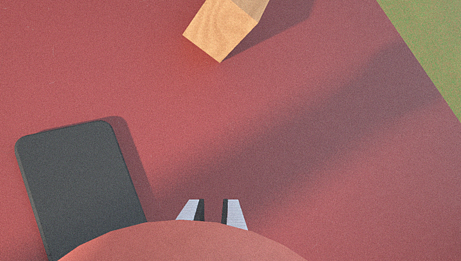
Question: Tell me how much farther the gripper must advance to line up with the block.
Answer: Approx. 18.1 cm

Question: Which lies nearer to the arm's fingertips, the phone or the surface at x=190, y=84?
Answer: The phone

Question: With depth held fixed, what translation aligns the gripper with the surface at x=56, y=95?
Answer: Left by 13.0 cm, up by 5.1 cm

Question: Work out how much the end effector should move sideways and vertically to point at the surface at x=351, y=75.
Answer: Right by 18.2 cm, up by 7.0 cm

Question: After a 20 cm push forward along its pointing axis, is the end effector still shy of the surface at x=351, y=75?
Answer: Yes

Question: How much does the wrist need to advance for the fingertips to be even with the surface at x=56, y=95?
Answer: Approx. 10.9 cm

